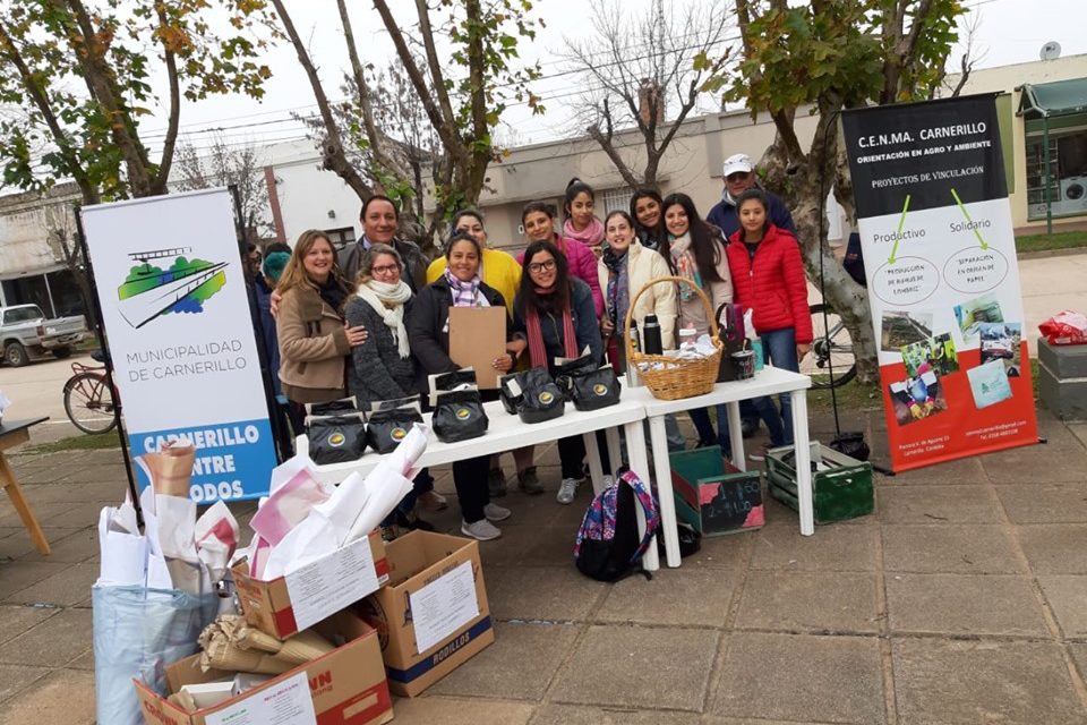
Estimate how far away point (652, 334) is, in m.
3.518
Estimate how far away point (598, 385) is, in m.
3.387
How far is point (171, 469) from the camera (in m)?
2.562
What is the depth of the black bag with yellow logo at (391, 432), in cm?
316.6
